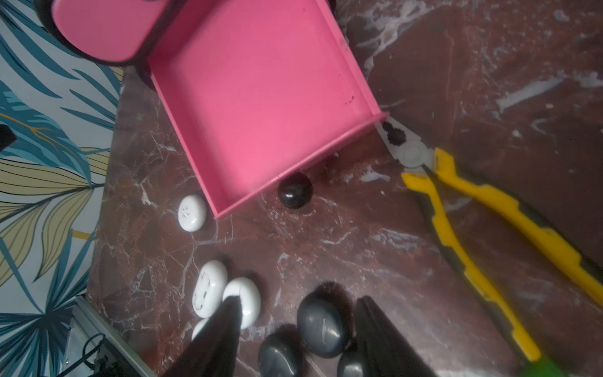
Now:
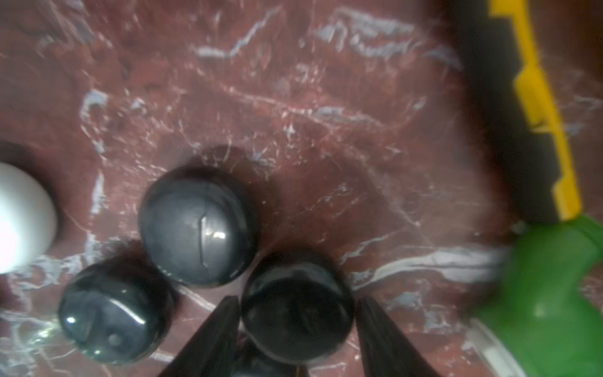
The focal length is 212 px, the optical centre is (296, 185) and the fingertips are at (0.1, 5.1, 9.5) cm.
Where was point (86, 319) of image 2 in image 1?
[268, 364]
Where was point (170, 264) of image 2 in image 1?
[308, 340]
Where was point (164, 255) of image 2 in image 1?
[306, 334]
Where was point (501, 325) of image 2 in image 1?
out of view
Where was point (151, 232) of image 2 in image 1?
[302, 321]
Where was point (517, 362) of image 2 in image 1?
out of view
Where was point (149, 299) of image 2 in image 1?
[295, 357]
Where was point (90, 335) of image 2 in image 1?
[270, 373]
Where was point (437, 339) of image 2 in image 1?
out of view
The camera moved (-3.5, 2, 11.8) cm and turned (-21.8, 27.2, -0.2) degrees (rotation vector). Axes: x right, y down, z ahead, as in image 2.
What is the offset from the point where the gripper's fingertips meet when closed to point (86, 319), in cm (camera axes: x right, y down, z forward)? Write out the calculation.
Match in image 1: (268, 364)
Lens distortion: small
With the camera's turn undone = (268, 364) rotated by (21.8, -27.2, 0.2) degrees = (168, 272)
Shift in x = 168 - 86 = 82 px
Pixels from centre = 168 - 296 = -128 px
Depth = (focal length * move right - pixels from centre * move ahead) / shift = (212 * (-3.5) - (-128) * 11.8) / 82 = (-742 - (-1510.4)) / 82 = 768.4 / 82 = 9.4 cm
Right of the camera ~ -9.3 cm
Down from the camera ~ 5.5 cm
Offset = (right, down, depth) - fingertips = (-9.3, 5.5, 9.4) - (0.1, 5.1, 9.5) = (-9.4, 0.4, -0.1) cm
Is that point where the fingertips would close? no
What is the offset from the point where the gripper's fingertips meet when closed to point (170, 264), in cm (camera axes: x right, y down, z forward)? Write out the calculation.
Match in image 1: (308, 340)
Lens distortion: small
With the camera's turn undone = (308, 340) rotated by (21.8, -27.2, 0.2) degrees = (208, 246)
Shift in x = 208 - 170 = 38 px
Pixels from centre = 208 - 296 = -88 px
Depth = (focal length * move right - pixels from centre * move ahead) / shift = (212 * (-3.5) - (-88) * 11.8) / 38 = (-742 - (-1038.4)) / 38 = 296.4 / 38 = 7.8 cm
Right of the camera ~ -4.6 cm
Down from the camera ~ 2.7 cm
Offset = (right, down, depth) - fingertips = (-4.6, 2.7, 7.8) - (0.1, 5.1, 9.5) = (-4.7, -2.4, -1.7) cm
Is that point where the fingertips would close? no
